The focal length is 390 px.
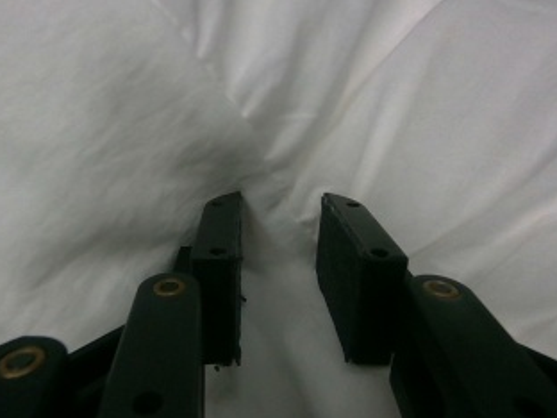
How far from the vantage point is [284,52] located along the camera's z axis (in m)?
0.18

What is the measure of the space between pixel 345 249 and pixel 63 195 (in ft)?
0.37

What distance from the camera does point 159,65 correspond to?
6.69 inches

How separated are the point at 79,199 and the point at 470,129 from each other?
0.17 metres

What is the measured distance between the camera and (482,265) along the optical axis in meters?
0.15

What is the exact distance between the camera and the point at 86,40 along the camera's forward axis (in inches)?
6.75

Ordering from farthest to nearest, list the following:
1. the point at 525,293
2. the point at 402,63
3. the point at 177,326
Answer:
the point at 402,63 → the point at 525,293 → the point at 177,326

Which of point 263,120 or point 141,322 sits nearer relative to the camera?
point 141,322

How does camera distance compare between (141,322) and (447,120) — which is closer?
(141,322)

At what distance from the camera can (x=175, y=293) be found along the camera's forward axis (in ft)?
0.24

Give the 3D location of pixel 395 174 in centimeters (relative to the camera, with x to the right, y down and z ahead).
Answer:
(5.0, -1.5, 17.2)

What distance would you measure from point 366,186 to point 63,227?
0.12 m

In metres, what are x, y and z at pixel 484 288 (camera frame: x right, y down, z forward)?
(0.073, 0.029, 0.146)

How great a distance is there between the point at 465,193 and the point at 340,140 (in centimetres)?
5.6

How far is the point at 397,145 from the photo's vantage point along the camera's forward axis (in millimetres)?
176

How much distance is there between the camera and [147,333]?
0.202 ft

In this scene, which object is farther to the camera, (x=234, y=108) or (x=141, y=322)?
(x=234, y=108)

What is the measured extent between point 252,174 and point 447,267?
3.31 inches

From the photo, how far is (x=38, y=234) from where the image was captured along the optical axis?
0.14 meters

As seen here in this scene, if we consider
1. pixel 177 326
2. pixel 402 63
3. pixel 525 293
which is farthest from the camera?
pixel 402 63

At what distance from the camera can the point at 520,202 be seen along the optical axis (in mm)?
163

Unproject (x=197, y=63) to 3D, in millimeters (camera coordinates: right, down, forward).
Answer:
(-37, -66, 173)

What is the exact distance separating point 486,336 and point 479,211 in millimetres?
109
